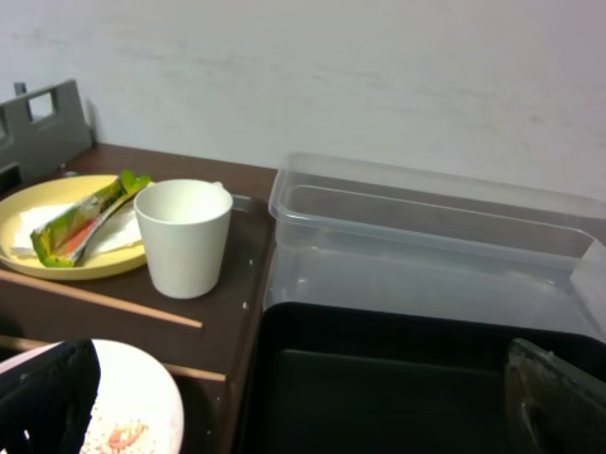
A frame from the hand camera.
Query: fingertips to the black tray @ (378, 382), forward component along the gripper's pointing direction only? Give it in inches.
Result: 6.1 inches
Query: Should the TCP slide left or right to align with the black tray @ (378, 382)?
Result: Right
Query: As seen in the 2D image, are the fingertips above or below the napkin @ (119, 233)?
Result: Below
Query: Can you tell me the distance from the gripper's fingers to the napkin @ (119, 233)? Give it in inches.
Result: 14.3 inches
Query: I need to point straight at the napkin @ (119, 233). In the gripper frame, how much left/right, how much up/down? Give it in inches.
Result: Left 7.0 inches, down 4.2 inches
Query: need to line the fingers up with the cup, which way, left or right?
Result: Left
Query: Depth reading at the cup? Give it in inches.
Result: 14.2 inches
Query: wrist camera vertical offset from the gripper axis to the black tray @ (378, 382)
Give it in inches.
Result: Down 6.3 inches
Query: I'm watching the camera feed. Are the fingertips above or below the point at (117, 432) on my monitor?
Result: Above
